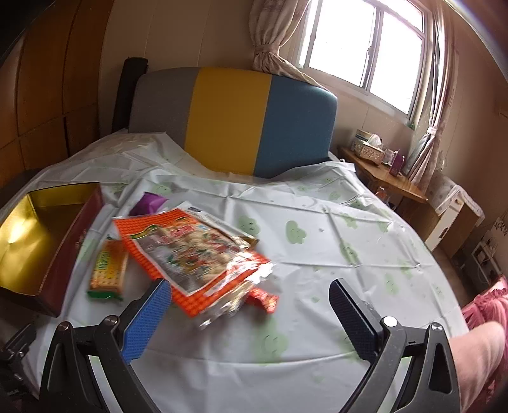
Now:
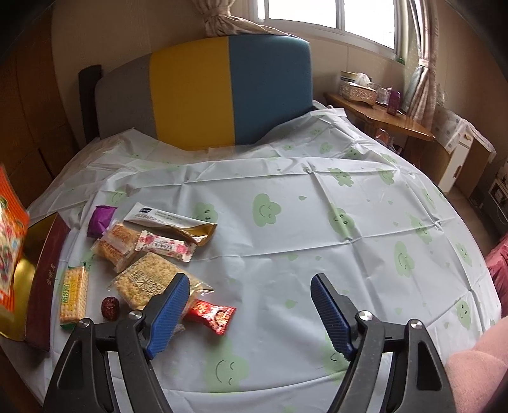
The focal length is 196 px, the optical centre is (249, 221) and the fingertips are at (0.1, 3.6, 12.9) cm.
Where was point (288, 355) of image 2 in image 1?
[316, 334]
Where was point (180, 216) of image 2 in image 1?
[227, 223]
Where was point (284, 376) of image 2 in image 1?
[314, 351]
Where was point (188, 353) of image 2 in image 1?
[238, 329]
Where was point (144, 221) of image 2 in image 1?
[196, 218]
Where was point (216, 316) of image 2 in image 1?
[265, 300]
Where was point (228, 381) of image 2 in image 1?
[272, 352]
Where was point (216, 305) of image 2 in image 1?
[266, 292]
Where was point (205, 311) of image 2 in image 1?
[258, 294]
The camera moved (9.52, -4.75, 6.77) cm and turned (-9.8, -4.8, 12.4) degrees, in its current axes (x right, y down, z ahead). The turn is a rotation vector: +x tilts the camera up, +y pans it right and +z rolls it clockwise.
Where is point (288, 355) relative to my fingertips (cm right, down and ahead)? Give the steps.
Same point in image 1: (316, 334)
Lens distortion: noticeable, but triangulation still works here
With the camera's turn undone = (316, 334) rotated by (9.8, 4.8, -12.4) degrees = (348, 279)
Shift in y = 279 - 355 = -76 px
Pixels from centre = 279 - 221 = 58 px
Depth = (focal length × move down - pixels from centre × move ahead) / shift = (196 × (-4.75) - 58 × 6.77) / (-76) = (-931 - 392.66) / (-76) = -1323.66 / (-76) = 17.4 cm
Right of the camera ≈ 4.2 cm
Down from the camera ≈ 14.5 cm
From the fingertips = (right, down, depth) - fingertips = (4.2, 14.5, 17.4) - (0.1, 3.6, 12.9) = (4.1, 10.9, 4.5) cm
Would closing now pinch that exact spot? no
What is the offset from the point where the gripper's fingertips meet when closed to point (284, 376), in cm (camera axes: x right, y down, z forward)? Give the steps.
Same point in image 1: (314, 351)
Lens distortion: too large to triangulate
Estimated depth ≈ 14.7 cm
Right of the camera ≈ 3.5 cm
Down from the camera ≈ 15.4 cm
From the fingertips = (right, down, depth) - fingertips = (3.5, 15.4, 14.7) - (0.1, 3.6, 12.9) = (3.4, 11.8, 1.8) cm
Would closing now pinch that exact spot? no
